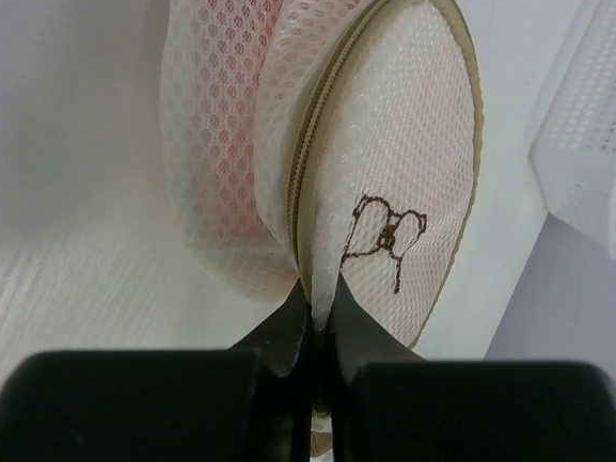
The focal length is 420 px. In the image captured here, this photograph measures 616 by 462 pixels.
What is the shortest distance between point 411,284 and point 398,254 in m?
0.023

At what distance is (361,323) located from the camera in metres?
0.095

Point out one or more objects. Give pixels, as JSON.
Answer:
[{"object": "laundry bag", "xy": [404, 128]}]

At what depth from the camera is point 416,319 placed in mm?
203

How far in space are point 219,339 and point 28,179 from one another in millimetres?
127

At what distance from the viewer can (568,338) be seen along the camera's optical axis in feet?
2.059

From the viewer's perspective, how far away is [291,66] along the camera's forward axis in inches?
4.64

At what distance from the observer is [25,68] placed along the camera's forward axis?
13.7 cm

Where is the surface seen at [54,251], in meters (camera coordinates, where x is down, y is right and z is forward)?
(0.008, -0.096, 0.161)

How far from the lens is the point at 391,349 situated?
80 mm

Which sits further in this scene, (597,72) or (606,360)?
(606,360)

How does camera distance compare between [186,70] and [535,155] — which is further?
[535,155]

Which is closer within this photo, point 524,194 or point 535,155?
point 535,155

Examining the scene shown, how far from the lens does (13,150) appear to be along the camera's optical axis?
0.465 feet

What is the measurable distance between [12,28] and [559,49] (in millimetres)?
526

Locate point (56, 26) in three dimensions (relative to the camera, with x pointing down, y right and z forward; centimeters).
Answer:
(-6.7, -8.3, 13.8)

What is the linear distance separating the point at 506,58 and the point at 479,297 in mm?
294

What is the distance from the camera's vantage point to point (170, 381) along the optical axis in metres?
0.034
